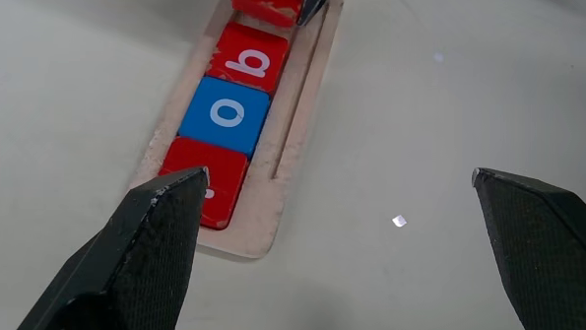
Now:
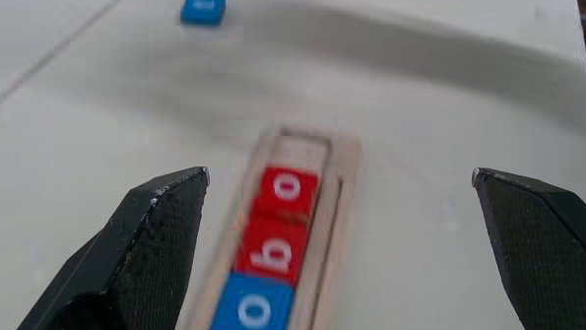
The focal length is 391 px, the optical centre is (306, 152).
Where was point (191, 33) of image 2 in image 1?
out of view
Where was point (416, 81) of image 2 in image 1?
out of view
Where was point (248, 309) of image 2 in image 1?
[221, 108]
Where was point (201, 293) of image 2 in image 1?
[171, 97]
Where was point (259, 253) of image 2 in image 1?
[234, 59]
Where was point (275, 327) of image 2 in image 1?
[248, 127]
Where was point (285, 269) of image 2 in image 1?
[261, 76]
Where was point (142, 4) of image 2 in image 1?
out of view
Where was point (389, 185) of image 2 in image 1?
[377, 14]
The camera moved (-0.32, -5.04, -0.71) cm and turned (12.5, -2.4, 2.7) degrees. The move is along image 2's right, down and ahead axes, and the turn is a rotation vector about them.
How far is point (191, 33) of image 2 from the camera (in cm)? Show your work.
In image 1: out of view, so can't triangulate
Depth by eye ≈ 30.1 cm
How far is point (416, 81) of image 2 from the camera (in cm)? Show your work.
In image 1: out of view, so can't triangulate
Depth by eye ≈ 28.5 cm
